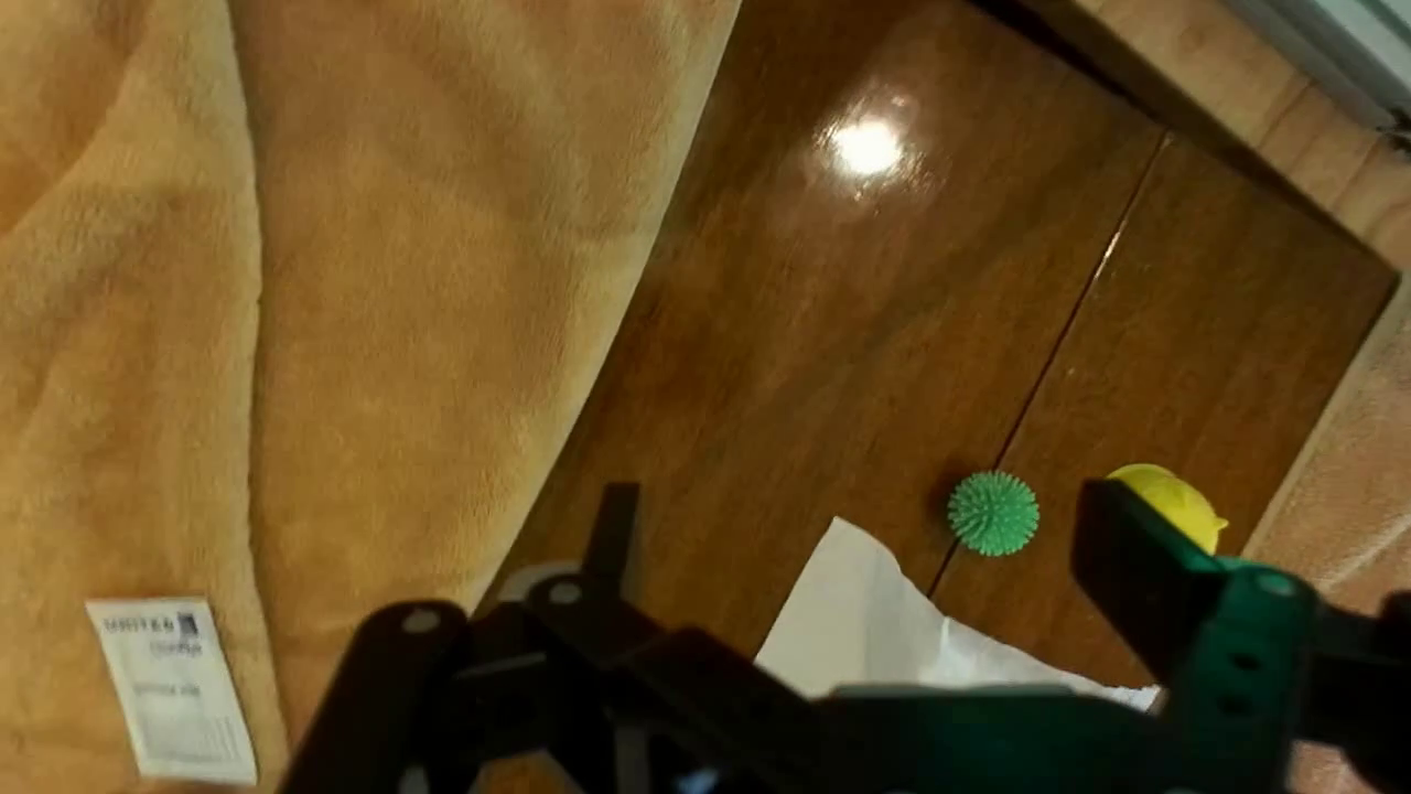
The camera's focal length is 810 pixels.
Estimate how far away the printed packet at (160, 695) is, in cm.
33.7
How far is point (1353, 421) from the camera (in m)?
0.410
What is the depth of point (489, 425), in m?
0.341
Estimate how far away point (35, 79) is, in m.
0.295
